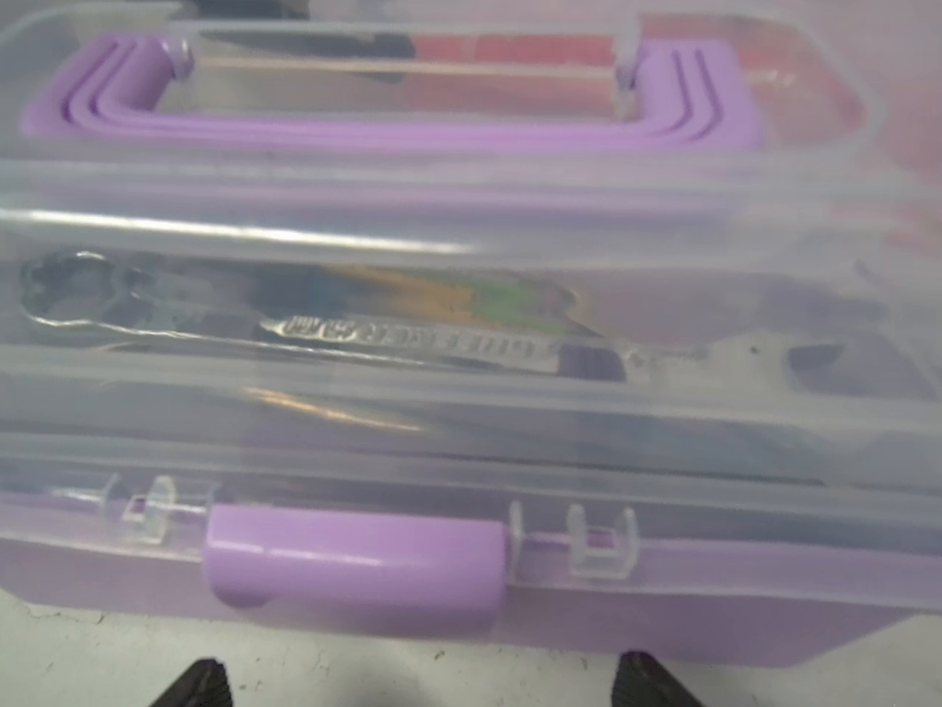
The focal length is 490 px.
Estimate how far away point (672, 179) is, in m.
0.078
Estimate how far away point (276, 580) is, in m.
0.082
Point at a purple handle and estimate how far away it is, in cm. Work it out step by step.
Location: (388, 574)
Edge pixels: (203, 562), (505, 581)
Span in pixels = √((505 − 203)² + (581 − 562)²) = 303 px
True span ≈ 5.1 cm
Depth = focal length × true span ÷ span in pixels = 490 × 5.1 ÷ 303 = 8.2 cm
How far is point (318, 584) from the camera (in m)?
0.082
